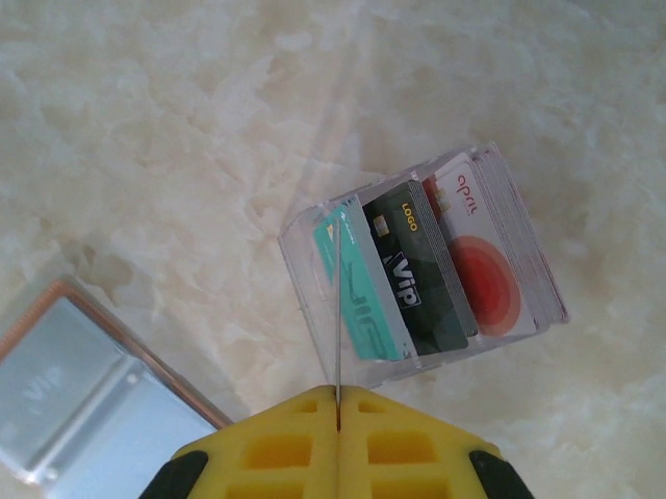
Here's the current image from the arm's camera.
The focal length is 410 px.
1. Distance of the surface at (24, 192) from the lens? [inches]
10.8
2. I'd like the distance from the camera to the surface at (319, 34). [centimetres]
28.8
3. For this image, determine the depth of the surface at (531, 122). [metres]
0.280
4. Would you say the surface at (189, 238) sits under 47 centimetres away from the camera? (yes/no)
Yes
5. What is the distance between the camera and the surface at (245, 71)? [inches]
11.2
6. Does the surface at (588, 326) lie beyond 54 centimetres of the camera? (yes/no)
No
